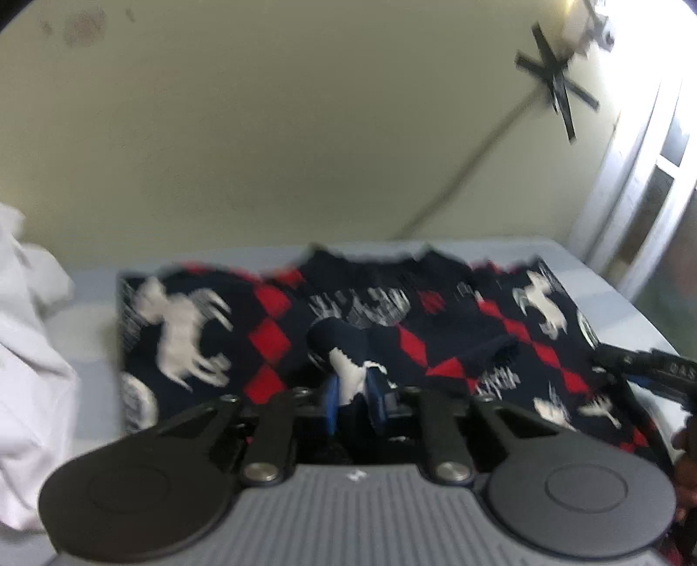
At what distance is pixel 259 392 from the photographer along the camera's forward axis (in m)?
0.160

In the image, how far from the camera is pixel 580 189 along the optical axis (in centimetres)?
48.8

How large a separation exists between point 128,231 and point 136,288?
0.370 feet

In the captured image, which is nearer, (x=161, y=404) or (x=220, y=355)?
(x=161, y=404)

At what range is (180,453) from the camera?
6.1 cm

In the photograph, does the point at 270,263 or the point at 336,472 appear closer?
the point at 336,472

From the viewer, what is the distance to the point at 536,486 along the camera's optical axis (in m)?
0.051

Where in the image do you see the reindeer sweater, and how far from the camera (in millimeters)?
(269, 335), 184 millimeters

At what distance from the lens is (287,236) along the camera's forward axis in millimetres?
321

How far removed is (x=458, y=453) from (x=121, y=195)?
0.981ft

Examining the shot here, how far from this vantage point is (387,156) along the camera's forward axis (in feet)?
1.018

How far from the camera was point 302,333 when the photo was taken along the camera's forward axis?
0.191m

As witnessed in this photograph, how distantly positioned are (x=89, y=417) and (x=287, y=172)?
0.253 m

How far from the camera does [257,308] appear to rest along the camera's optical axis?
0.635 ft

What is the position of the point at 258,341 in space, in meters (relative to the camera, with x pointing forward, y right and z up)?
(0.180, -0.056, -0.023)

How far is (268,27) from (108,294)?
253 mm

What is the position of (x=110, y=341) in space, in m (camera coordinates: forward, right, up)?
(0.182, -0.173, -0.028)

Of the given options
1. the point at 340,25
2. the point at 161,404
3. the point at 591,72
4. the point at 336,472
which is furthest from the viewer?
the point at 591,72
